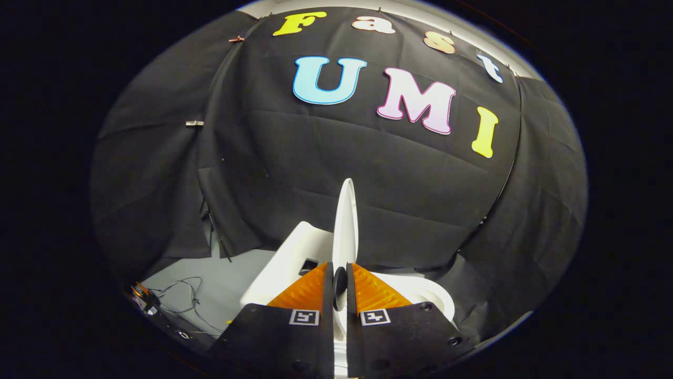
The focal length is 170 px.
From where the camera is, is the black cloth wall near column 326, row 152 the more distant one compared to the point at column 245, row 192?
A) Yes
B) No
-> B)
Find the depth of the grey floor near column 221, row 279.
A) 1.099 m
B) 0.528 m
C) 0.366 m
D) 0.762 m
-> D)
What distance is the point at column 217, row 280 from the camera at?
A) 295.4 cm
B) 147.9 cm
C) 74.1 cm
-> C)
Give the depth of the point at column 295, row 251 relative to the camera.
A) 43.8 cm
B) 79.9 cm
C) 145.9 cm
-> A)
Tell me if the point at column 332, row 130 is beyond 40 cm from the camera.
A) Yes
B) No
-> A)
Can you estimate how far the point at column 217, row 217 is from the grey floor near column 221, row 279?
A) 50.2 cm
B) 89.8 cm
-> A)
